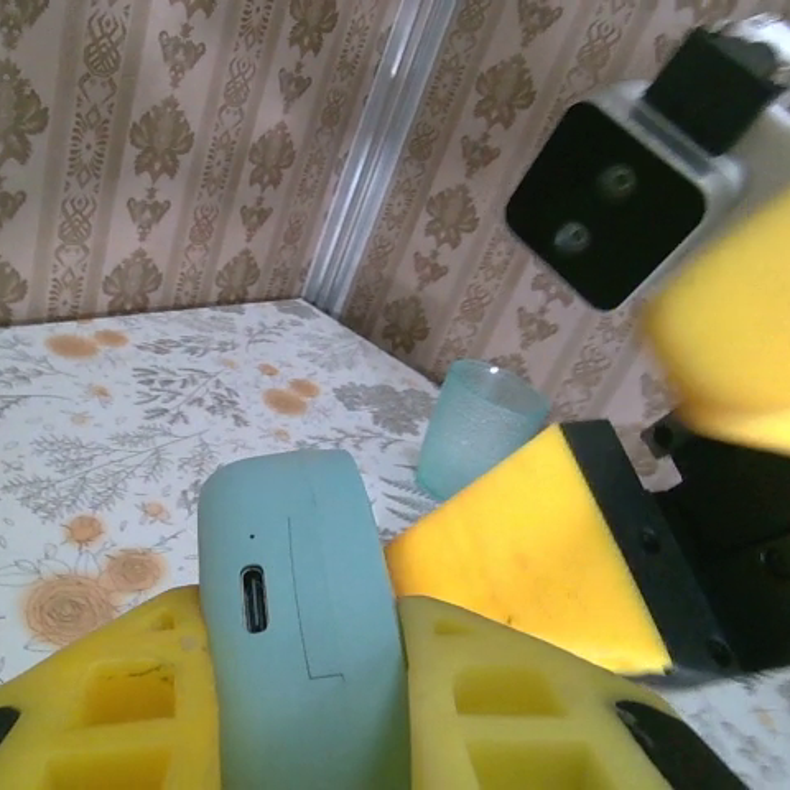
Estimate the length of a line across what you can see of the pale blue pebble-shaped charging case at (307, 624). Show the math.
Physical size ≈ 2.3 cm
Edges: (209, 637), (395, 614)
Size in the image = √((395 − 209)² + (637 − 614)²) = 187 px
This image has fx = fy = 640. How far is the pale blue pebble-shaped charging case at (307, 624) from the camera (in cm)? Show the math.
Distance from the camera = focal length × physical size / size in the image = 640 × 2.3 / 187 = 7.9 cm
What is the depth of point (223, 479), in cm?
9.3
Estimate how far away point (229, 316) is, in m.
0.680
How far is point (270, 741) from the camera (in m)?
0.071
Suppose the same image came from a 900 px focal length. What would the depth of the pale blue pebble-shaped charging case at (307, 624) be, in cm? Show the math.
Distance from the camera = focal length × physical size / size in the image = 900 × 2.3 / 187 = 11.1 cm
